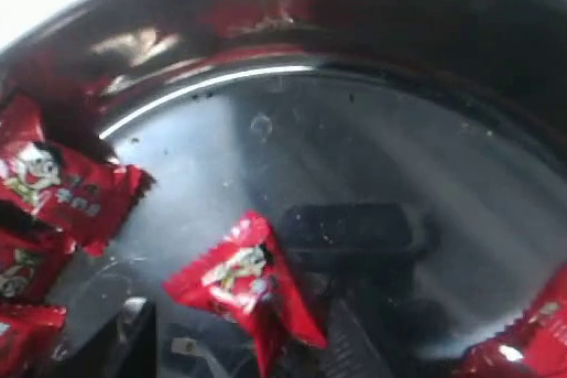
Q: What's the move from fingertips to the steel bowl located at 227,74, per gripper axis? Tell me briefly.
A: Move the gripper 0.4 centimeters left, 5.1 centimeters up and 4.7 centimeters forward.
